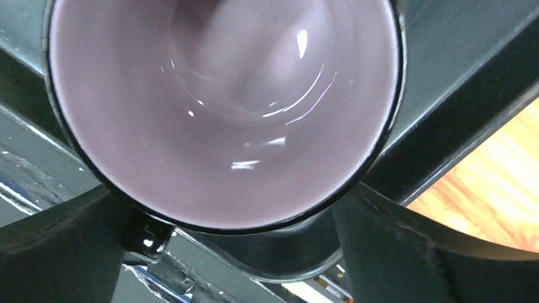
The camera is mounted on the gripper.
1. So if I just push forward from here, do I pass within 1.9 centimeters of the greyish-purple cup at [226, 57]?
no
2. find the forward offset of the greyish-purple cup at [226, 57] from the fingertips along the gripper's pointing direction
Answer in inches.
It's 2 inches.
